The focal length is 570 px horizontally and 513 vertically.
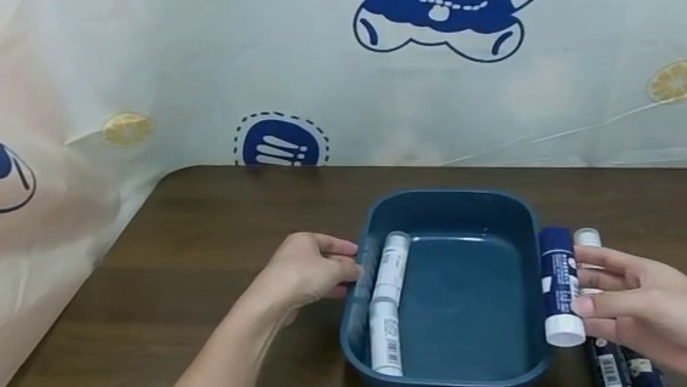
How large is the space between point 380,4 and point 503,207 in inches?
10.14

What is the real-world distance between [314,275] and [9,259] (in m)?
0.276

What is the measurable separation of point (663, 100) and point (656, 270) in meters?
0.324

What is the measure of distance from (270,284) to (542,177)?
0.445 metres

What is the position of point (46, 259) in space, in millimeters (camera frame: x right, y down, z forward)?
(-277, 69, 564)

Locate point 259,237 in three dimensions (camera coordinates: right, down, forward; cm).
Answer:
(-9.4, 5.6, 65.9)

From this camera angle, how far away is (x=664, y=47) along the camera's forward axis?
1.818 ft

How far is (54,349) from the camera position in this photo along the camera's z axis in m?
0.549

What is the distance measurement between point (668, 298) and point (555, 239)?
3.68 inches

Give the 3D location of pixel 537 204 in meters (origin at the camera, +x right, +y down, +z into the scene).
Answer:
(0.238, 0.015, 0.675)

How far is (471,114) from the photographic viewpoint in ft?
2.154

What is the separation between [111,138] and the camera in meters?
0.663

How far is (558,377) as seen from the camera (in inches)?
17.85

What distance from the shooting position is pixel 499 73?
610 mm

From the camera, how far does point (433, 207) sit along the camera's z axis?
0.582 m

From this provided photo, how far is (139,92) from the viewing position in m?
0.652

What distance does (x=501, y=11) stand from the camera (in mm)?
557

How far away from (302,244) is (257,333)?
89 mm
